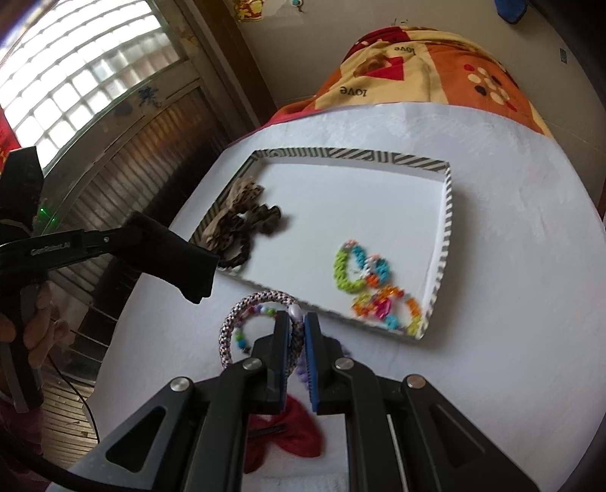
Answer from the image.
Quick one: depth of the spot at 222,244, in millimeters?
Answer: ~326 millimeters.
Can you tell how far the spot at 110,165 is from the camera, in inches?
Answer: ~14.4 inches.
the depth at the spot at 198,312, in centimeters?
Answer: ~29.7 centimeters.
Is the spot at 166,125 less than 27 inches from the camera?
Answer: Yes.
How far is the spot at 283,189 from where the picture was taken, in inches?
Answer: ~14.3 inches.
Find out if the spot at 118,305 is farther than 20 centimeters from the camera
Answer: Yes.
